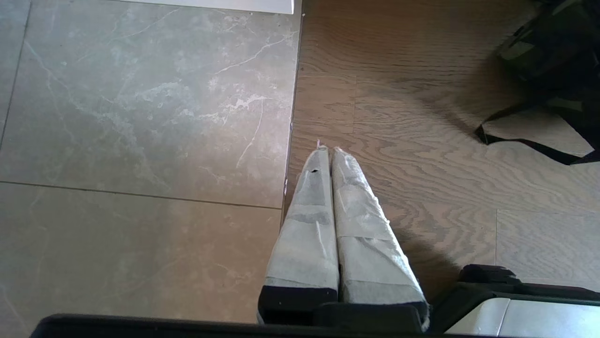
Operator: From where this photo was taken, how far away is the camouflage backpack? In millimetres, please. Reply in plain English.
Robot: From the viewpoint of this photo, the camouflage backpack is 550 mm away.
